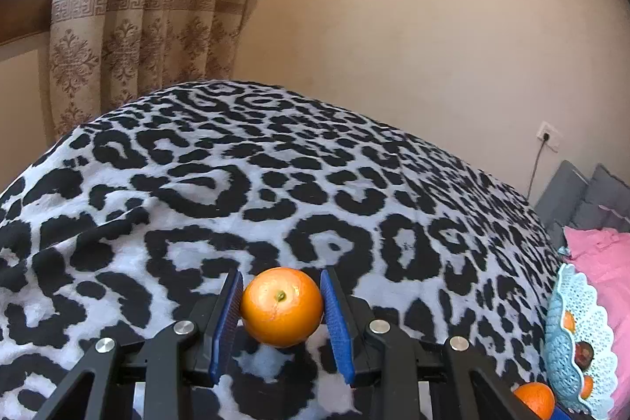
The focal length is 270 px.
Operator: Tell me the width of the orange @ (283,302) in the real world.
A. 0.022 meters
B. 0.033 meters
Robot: B
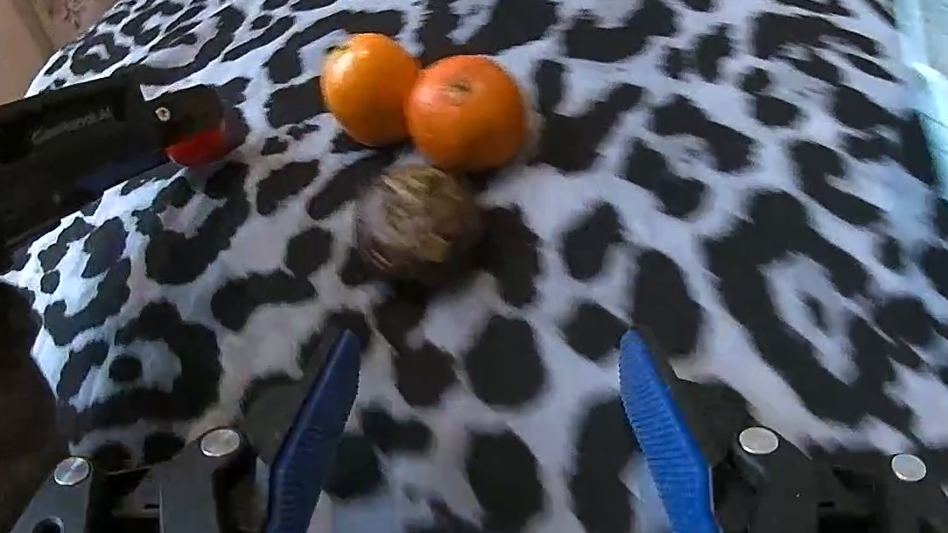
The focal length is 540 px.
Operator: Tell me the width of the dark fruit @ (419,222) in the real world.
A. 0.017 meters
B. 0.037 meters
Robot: B
